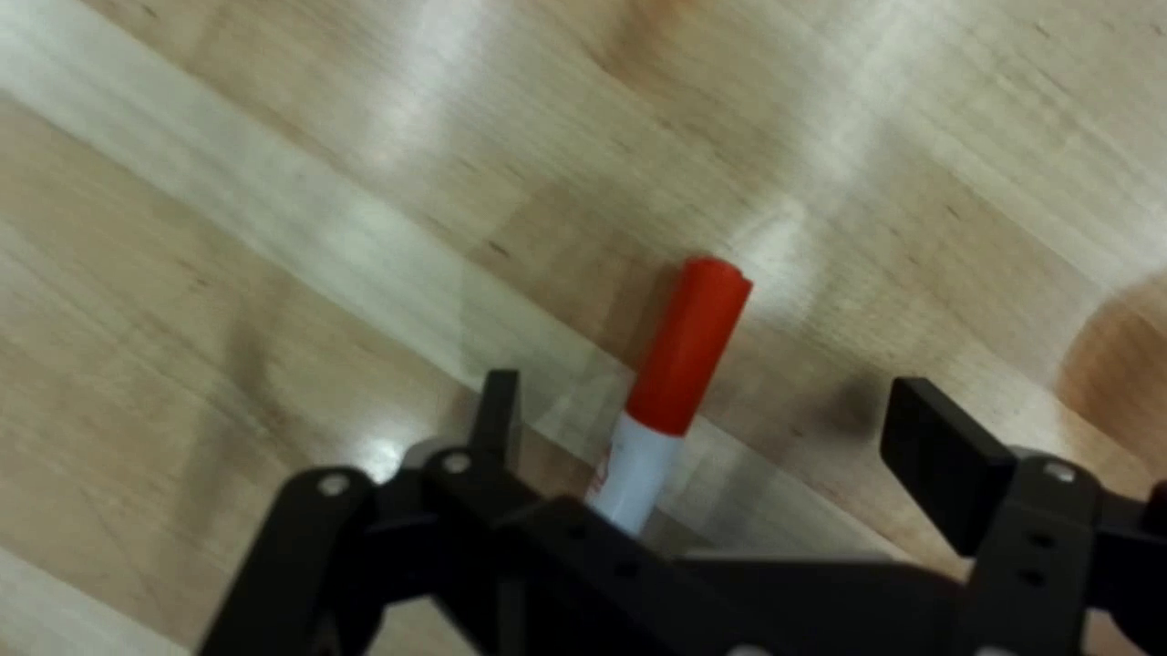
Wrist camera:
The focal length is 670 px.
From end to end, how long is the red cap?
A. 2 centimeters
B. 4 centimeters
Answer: B
